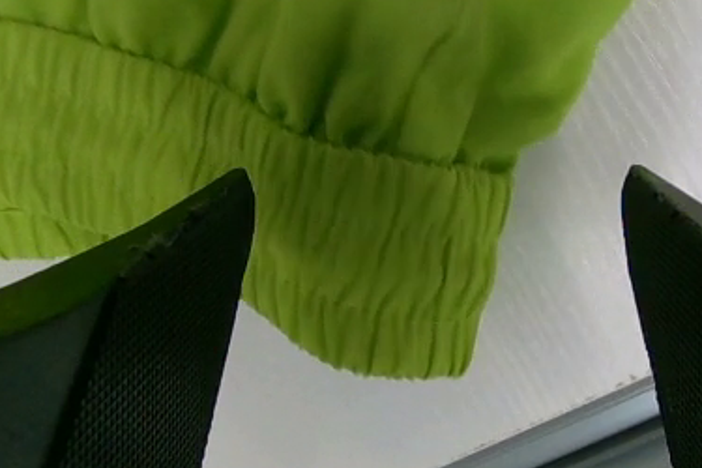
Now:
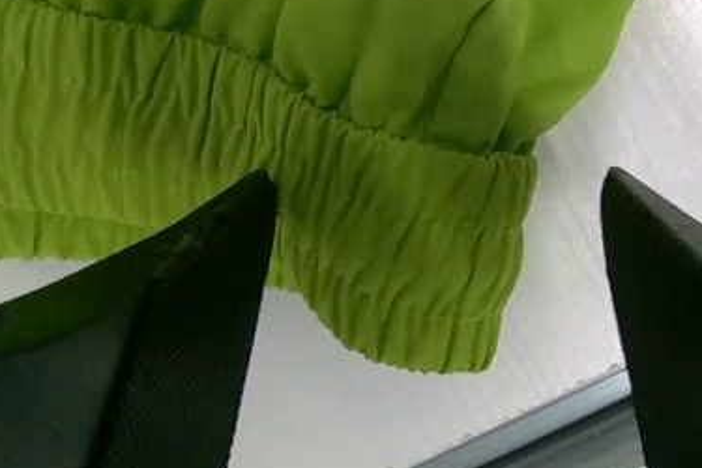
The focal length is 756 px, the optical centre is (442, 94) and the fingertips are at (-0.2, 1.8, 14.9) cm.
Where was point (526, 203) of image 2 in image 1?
[495, 216]
